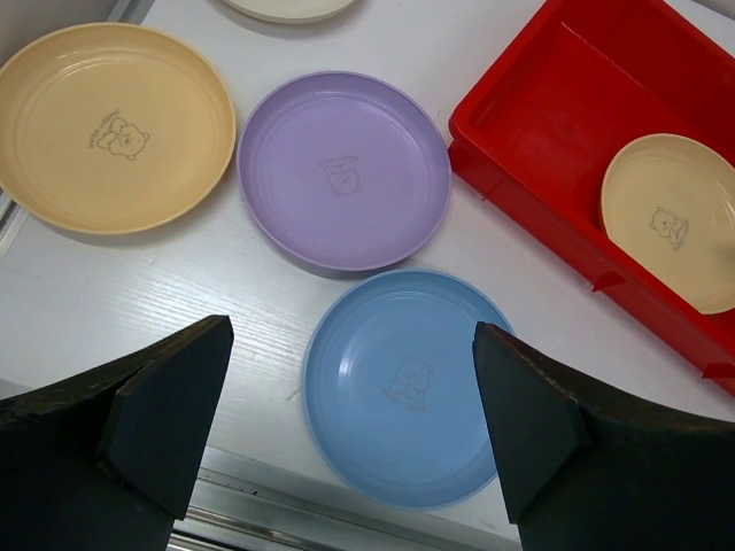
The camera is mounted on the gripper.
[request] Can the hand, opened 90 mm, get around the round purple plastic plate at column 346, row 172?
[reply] no
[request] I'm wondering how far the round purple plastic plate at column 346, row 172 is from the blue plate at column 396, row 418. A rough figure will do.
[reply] Just about 232 mm.
